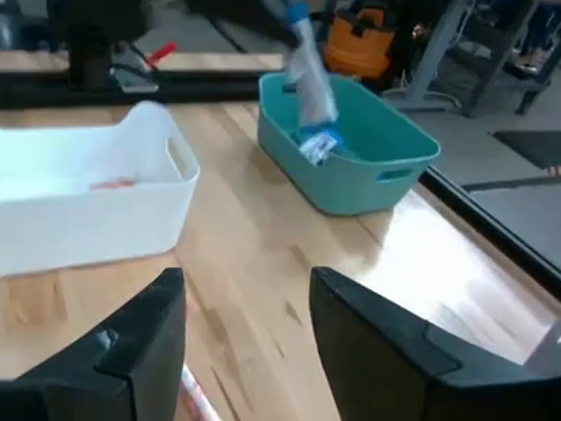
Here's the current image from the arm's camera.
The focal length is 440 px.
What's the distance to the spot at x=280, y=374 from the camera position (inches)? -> approximately 12.7 inches
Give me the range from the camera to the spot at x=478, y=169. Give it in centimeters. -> approximately 267.0 centimeters
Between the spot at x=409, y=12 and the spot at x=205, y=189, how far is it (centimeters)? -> approximately 302.2 centimeters
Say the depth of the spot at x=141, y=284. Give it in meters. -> approximately 0.349 meters
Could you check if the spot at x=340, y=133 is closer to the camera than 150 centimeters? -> yep
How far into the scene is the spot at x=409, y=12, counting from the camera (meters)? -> approximately 3.054 meters
